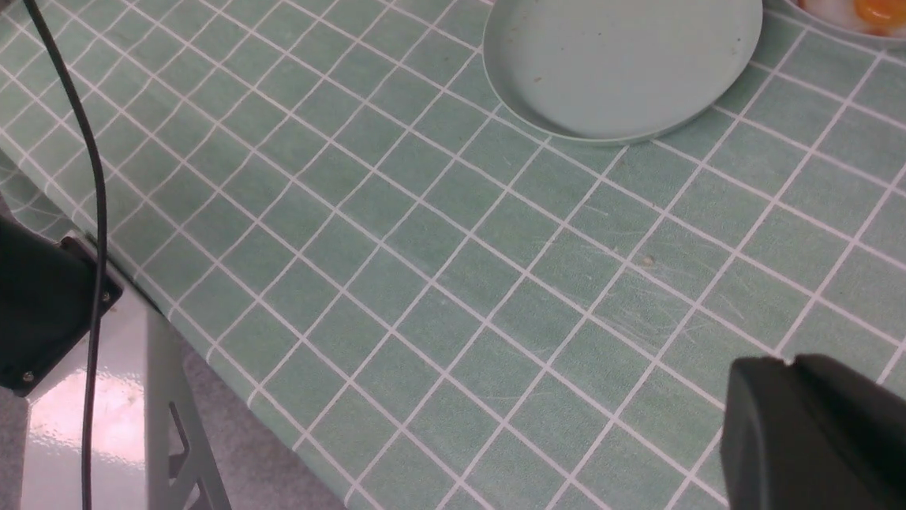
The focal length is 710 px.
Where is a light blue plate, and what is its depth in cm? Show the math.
Position in the image: (624, 23)
Opposite edges: (484, 43), (756, 43)
Apparent size = 756 - 484 = 272 px
Physical size: about 18.8 cm
Distance from the camera = focal length * physical size / apparent size = 710 * 18.8 / 272 = 49.1 cm
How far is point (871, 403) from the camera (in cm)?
9.4
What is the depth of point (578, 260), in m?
0.445
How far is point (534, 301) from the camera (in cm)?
44.1
